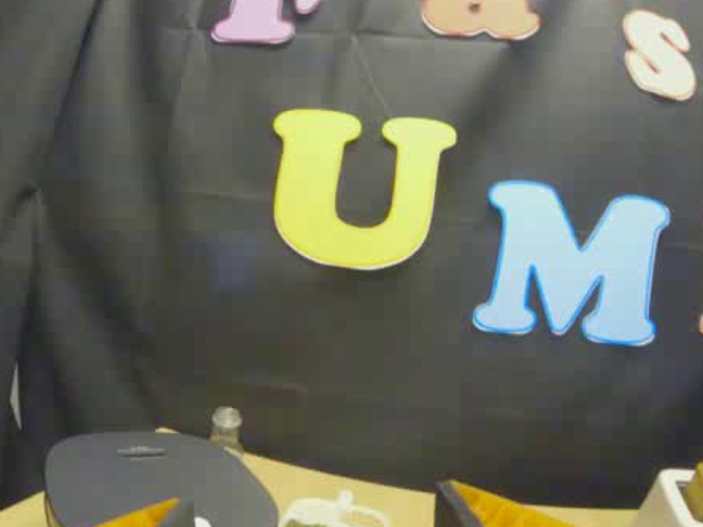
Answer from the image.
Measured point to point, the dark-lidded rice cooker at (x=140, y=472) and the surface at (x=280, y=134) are 76.7 cm apart.
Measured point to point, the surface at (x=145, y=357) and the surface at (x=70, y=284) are 26.3 cm apart.
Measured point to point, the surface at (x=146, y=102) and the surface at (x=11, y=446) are 104.2 cm apart.
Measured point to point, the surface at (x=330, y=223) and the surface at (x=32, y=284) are 73.4 cm apart.
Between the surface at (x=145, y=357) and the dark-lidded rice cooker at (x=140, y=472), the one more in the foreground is the dark-lidded rice cooker at (x=140, y=472).
